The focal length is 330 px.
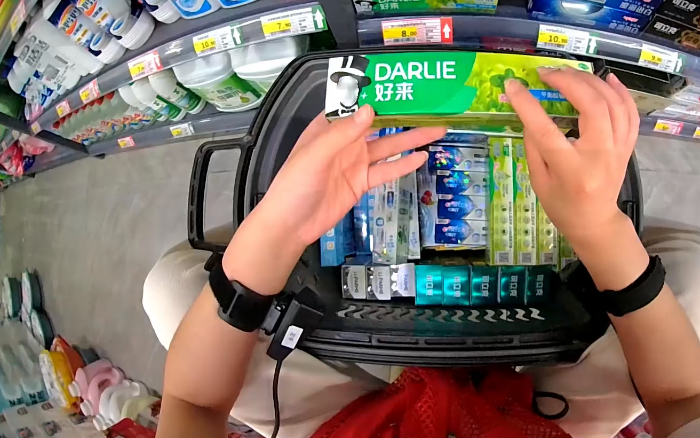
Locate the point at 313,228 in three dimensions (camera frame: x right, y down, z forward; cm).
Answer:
(-2.8, 0.7, 24.6)

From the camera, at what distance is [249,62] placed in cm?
51.4

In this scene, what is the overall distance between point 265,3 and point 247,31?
5.19 inches

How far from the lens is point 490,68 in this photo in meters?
0.18

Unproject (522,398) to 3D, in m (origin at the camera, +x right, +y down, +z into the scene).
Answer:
(0.183, 0.212, 0.300)

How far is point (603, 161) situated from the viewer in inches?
5.93

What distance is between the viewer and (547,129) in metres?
0.16

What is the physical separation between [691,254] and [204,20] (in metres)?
0.71

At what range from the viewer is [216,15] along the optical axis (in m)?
0.41

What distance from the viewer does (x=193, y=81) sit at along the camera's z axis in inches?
23.36

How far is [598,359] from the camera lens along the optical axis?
0.26 meters

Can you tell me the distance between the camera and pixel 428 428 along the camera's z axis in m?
0.26

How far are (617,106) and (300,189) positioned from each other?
0.21m

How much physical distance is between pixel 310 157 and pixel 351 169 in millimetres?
52

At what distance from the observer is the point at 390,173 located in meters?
0.24

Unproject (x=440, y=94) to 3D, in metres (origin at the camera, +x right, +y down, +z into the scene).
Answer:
(0.054, -0.079, 0.191)

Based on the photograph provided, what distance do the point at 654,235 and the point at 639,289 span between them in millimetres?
170
